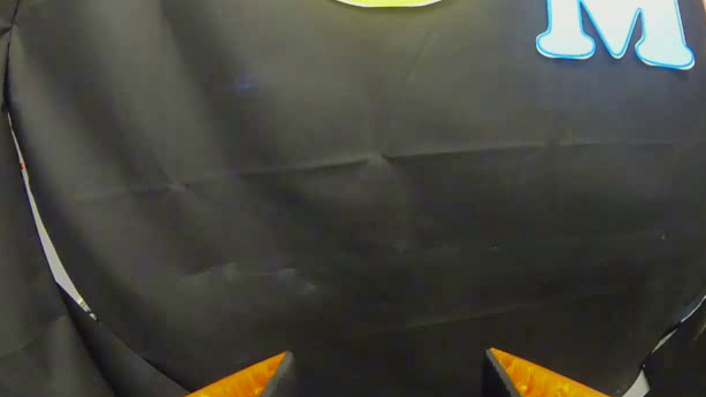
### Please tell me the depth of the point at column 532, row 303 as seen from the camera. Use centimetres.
70.6 centimetres

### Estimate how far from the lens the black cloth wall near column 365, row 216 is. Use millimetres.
630 millimetres

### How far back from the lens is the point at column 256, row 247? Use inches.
24.0 inches

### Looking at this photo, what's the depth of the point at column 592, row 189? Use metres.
0.617 metres

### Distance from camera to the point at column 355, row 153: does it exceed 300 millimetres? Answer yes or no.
Yes

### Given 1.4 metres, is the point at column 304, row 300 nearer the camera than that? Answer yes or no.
Yes

